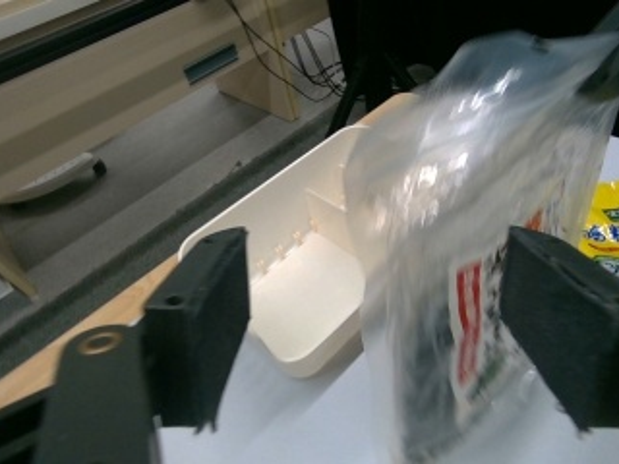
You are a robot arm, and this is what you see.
1. In the actual world, the spot at <480, 258> is how far from the spot at <196, 306>, in metres?
0.143 meters.
2. Depth to the spot at <196, 306>, please. [metres]
0.071 meters.
3. Tell me which of the spot at <614, 387> and the spot at <118, 103> is more distant from the lens.
The spot at <118, 103>.
4. From the camera's point of view, is the spot at <242, 416> or the spot at <196, 333> farther away?
The spot at <242, 416>.
5. Could you estimate how far the spot at <480, 258> is from the camera, in metres?
0.179 meters.
